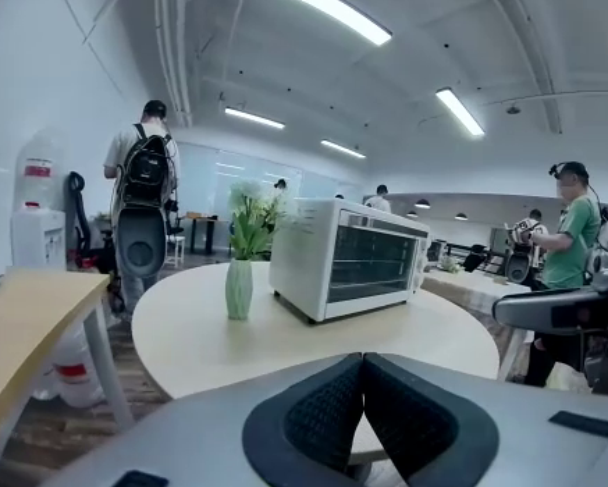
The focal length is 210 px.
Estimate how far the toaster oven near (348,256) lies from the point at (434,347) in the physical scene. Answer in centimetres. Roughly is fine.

29

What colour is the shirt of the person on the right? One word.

Green

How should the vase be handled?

Gently, keeping it upright

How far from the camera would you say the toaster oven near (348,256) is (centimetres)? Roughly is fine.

46

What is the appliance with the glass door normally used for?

Baking or toasting food

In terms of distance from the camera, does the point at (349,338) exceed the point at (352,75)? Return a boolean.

false

